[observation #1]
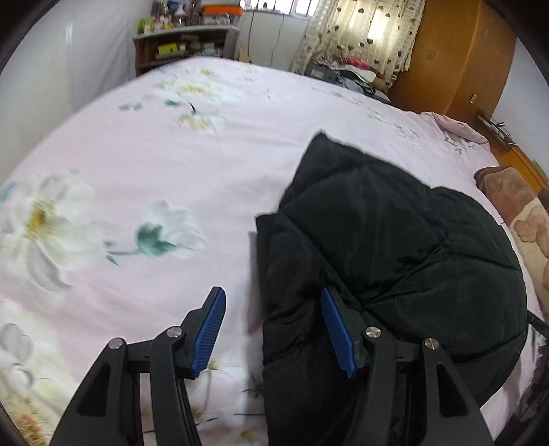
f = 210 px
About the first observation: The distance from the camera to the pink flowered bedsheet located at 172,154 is 21.3 cm.
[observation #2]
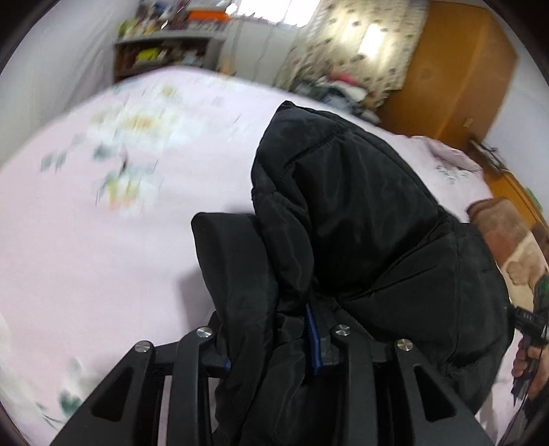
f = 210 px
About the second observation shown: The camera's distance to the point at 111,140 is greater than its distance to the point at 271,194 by 9.7 cm.
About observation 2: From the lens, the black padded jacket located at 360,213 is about 10.9 cm away.
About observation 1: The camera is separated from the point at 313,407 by 8.8 cm.
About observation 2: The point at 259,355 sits 7.4 cm from the camera.
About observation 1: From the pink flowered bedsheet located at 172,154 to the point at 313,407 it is 26.7 cm.
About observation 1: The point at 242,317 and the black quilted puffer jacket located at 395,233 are 12.0 cm apart.
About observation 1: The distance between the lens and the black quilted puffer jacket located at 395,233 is 12.0 cm.
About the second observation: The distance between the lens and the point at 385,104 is 139.5 cm.
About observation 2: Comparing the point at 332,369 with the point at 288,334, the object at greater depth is the point at 288,334.
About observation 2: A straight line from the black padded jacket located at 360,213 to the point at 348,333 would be 6.5 cm long.
